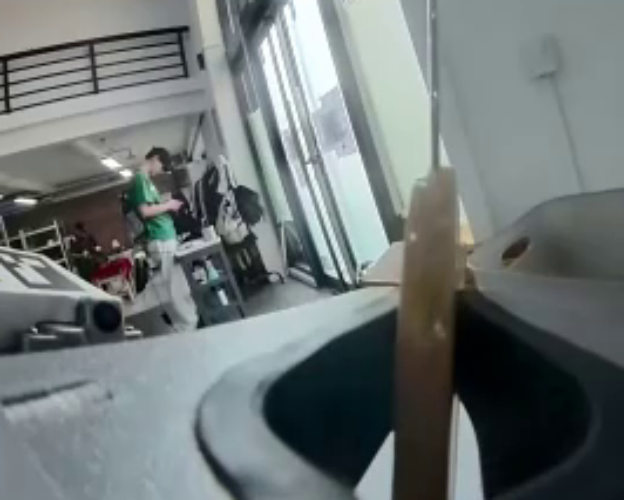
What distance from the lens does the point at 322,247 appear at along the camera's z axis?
10.935 ft

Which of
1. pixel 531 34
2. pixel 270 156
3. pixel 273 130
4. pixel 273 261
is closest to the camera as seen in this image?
pixel 531 34

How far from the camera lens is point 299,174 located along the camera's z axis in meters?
3.140

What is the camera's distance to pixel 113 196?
4894 millimetres

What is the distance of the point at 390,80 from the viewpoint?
5.118 ft

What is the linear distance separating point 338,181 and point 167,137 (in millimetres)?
3450

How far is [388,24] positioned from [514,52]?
3.305 feet

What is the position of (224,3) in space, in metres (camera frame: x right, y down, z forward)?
(-1.225, -2.711, 3.597)

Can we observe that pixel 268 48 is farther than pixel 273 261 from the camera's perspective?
No

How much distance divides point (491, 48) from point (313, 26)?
173.7cm

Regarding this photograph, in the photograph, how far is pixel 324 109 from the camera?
2250 millimetres

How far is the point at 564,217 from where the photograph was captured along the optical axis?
0.495 m

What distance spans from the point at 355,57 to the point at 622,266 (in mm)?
1716

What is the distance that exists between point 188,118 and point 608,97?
522.7cm

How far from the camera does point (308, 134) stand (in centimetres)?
257.1

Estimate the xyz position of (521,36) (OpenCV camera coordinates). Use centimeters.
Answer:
(44.4, -44.8, 57.4)

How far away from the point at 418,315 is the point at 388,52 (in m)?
1.708

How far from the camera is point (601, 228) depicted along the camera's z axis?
44.5 centimetres

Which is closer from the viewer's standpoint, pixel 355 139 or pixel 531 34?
pixel 531 34

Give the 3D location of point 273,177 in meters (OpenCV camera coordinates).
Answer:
(-0.430, -0.755, 3.904)

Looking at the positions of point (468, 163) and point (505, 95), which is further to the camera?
point (468, 163)

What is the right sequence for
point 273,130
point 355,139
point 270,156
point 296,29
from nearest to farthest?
point 355,139, point 296,29, point 273,130, point 270,156

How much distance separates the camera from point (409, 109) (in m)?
1.517
